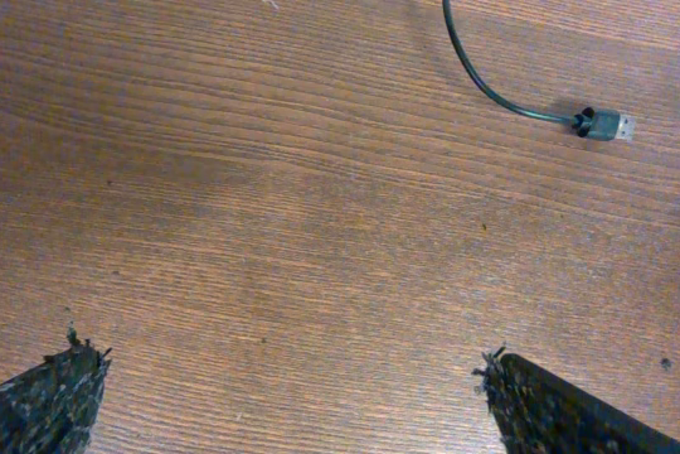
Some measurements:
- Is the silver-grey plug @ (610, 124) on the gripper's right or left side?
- right
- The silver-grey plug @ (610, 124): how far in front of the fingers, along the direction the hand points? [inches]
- 5.5 inches
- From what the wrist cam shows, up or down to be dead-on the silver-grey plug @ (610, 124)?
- up
